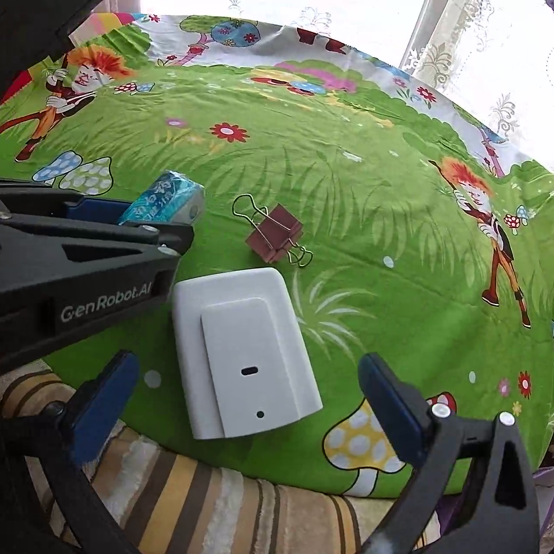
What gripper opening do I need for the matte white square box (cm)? 6
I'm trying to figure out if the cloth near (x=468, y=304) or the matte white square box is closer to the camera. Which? matte white square box
